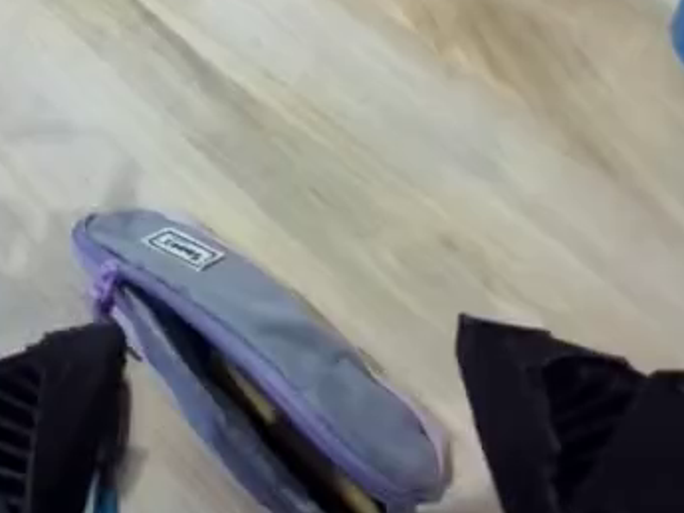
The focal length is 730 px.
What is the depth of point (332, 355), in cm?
32.4
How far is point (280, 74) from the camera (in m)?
0.446
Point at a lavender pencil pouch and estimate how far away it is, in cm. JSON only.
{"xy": [322, 440], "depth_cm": 27.9}
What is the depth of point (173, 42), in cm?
47.5
